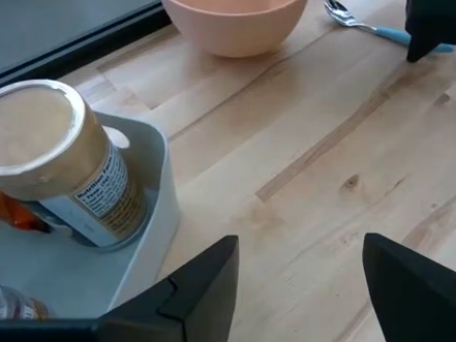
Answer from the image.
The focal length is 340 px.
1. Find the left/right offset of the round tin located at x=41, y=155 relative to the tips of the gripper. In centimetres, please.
left: 11.5 centimetres
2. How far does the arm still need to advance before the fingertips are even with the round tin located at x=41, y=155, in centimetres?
about 5.0 centimetres
